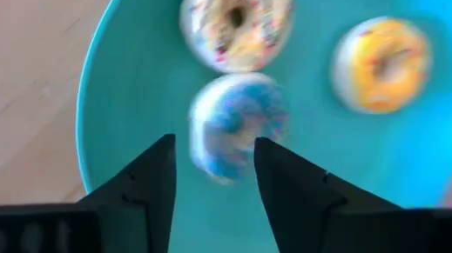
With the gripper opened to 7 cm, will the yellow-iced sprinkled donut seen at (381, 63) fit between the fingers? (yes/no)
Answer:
yes
